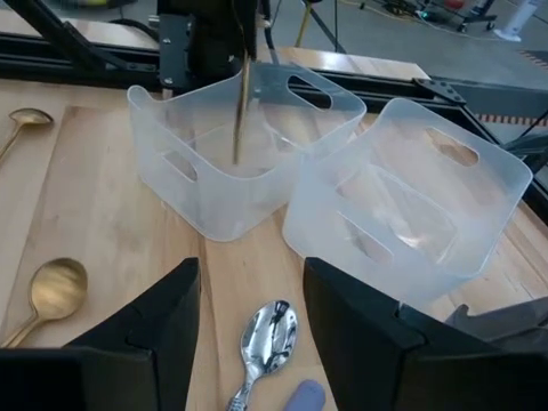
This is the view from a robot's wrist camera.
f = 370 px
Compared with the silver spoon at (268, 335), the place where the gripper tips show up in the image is higher.
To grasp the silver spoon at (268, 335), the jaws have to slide right.
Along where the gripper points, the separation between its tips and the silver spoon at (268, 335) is 10.9 centimetres.
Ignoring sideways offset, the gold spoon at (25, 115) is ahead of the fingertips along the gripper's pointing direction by 27.5 centimetres.
